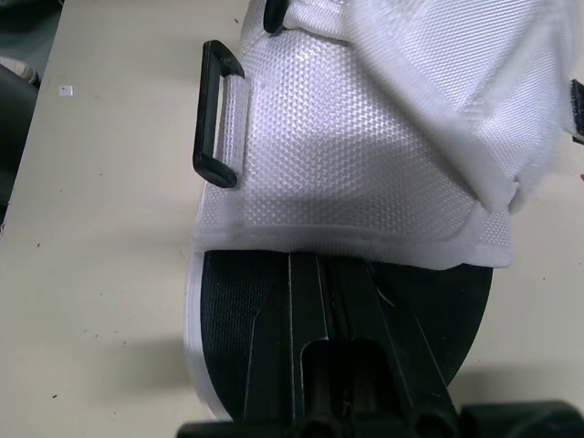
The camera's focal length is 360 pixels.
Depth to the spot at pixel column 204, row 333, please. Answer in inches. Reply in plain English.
The image puts the spot at pixel column 204, row 333 at a depth of 4.0in.
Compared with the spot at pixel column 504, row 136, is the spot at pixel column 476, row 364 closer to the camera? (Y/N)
N
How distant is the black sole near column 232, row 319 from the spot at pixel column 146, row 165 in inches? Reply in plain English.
The spot at pixel column 146, row 165 and the black sole near column 232, row 319 sit about 2.3in from each other.
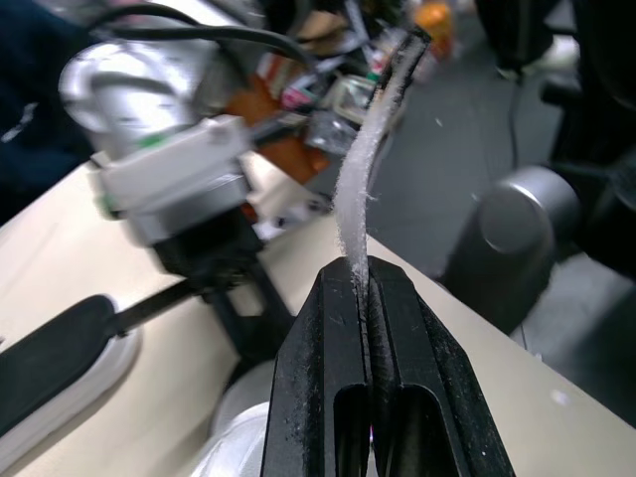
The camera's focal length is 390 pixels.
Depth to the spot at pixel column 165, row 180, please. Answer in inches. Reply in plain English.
The image puts the spot at pixel column 165, row 180 at a depth of 5.4in.
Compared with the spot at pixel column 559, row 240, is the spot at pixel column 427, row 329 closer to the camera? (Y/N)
Y
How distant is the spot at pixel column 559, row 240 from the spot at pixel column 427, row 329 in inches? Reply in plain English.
The spot at pixel column 427, row 329 and the spot at pixel column 559, row 240 sit about 13.1in from each other.
